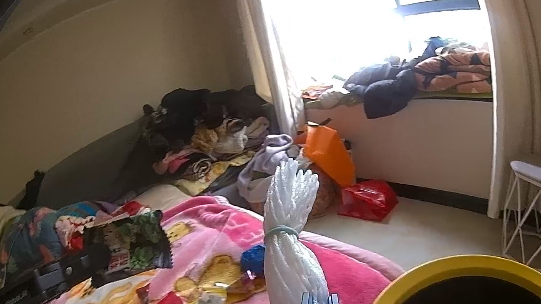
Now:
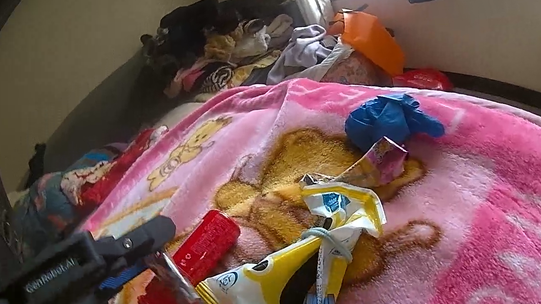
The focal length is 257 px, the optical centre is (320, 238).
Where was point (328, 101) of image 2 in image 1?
[242, 238]
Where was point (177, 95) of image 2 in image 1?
[163, 174]
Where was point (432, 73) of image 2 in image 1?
[379, 185]
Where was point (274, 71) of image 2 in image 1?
[244, 173]
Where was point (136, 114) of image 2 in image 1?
[126, 179]
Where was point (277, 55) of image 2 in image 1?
[250, 156]
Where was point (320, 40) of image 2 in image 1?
[286, 150]
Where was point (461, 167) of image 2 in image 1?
hidden
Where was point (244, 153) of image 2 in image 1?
[194, 261]
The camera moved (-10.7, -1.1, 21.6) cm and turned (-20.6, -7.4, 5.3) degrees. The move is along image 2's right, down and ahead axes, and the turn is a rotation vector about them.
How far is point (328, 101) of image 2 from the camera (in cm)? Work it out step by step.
Same point in image 1: (242, 238)
Lens distortion: too large to triangulate
Estimated depth ≈ 26.0 cm
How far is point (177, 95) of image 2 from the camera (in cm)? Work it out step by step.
Same point in image 1: (163, 174)
Lens distortion: too large to triangulate
Estimated depth ≈ 130.6 cm
